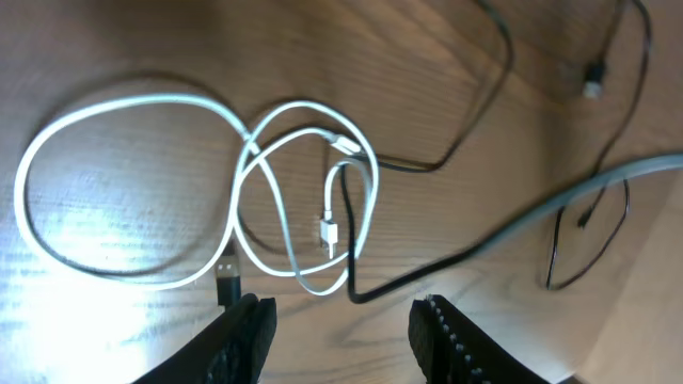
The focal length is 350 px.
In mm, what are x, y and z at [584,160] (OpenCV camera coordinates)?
(292, -39, 417)

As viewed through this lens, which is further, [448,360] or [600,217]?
[600,217]

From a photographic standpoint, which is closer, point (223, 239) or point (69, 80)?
point (69, 80)

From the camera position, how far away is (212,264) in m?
0.20

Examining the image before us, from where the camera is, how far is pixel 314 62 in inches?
7.69

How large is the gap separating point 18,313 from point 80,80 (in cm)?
11.2

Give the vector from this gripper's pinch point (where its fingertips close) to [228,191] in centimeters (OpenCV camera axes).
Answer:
(-6.4, -3.4, 9.9)

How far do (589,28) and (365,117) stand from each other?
0.882 ft

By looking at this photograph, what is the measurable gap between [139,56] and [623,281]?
34.66 inches

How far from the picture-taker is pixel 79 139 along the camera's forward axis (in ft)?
0.49

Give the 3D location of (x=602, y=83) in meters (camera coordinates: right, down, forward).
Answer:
(0.284, -0.120, 0.377)

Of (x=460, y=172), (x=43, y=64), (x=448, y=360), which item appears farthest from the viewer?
(x=460, y=172)

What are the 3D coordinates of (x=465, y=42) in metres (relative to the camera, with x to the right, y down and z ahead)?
(0.089, -0.110, 0.251)

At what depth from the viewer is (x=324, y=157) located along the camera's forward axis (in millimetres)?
221

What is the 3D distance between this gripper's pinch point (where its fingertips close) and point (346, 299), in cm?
18.7

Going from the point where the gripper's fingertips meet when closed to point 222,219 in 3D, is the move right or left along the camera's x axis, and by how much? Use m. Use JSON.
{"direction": "left", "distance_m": 0.069}

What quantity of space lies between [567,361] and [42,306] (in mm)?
812

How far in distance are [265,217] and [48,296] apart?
110 millimetres

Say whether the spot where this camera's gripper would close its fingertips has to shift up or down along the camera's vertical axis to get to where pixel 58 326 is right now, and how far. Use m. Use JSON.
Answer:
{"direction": "down", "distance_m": 0.033}

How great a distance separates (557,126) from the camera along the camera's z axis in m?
0.36

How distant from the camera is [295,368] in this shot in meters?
0.27

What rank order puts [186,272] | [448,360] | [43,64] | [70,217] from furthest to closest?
[186,272]
[70,217]
[43,64]
[448,360]

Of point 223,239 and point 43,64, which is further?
point 223,239

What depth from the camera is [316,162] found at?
0.717 ft

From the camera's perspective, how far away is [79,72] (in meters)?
0.14

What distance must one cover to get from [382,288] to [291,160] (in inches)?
5.81

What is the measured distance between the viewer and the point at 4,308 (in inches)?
6.17
